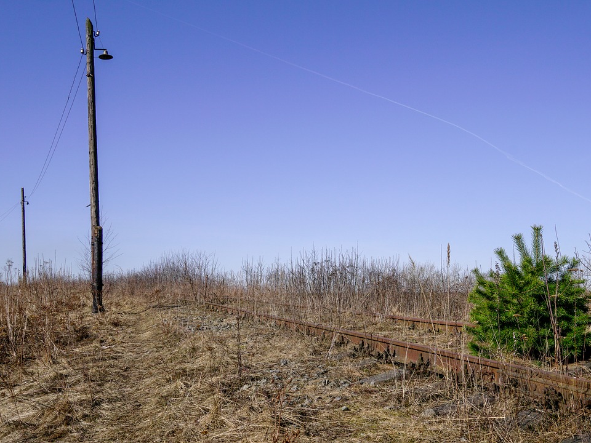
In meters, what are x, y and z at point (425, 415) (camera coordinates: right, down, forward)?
(1.08, 1.60, 3.90)

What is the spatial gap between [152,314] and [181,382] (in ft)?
28.8

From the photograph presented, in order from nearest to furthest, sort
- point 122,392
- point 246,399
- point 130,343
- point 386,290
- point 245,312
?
point 246,399 < point 122,392 < point 130,343 < point 245,312 < point 386,290

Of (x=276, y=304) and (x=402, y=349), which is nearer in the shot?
(x=402, y=349)

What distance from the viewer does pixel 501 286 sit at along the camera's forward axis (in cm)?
570

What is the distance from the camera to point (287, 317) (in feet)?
34.2

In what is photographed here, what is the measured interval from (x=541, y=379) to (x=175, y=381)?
3872 mm

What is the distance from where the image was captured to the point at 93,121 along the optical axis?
14.7 metres

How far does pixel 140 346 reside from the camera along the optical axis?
8.75 metres

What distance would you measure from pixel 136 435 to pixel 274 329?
4.79m

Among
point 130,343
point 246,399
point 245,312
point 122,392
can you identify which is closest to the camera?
point 246,399

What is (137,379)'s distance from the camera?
6.22 meters

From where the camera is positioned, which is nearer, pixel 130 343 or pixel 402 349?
pixel 402 349

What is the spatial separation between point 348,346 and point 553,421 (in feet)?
11.9

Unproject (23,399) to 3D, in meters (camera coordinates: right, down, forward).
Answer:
(-2.95, 1.94, 5.34)

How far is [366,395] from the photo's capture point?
182 inches

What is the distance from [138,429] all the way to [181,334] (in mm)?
4406

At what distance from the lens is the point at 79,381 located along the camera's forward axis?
603cm

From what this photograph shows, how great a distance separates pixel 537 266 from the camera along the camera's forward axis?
5540 millimetres

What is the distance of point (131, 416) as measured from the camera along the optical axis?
187 inches

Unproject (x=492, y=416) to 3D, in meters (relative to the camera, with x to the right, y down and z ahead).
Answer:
(1.50, 1.48, 3.55)

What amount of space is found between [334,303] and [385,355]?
17.1ft

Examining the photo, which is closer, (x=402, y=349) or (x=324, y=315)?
(x=402, y=349)
